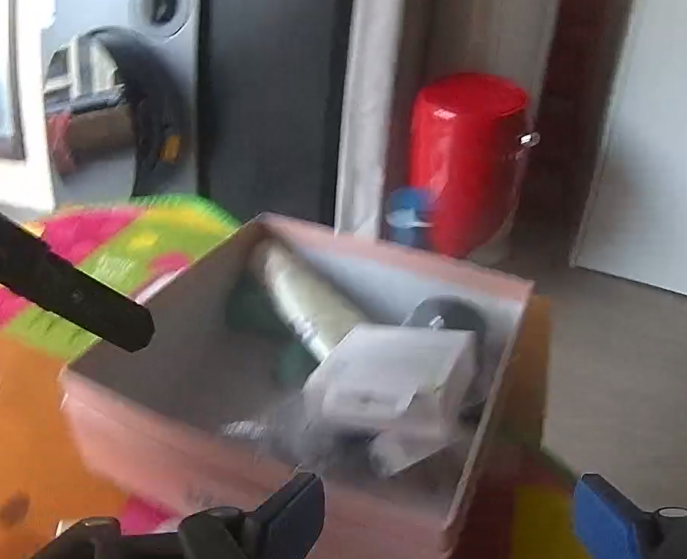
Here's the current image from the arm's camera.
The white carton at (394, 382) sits 0.254 m from the camera.
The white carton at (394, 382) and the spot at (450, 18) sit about 1.284 m from each other.
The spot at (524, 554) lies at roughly 0.245 m from the camera.
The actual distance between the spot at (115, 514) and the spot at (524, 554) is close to 0.209 m.
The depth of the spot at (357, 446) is 0.276 m.
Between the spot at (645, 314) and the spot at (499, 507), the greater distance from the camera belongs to the spot at (645, 314).
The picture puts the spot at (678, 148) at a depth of 1.370 m.
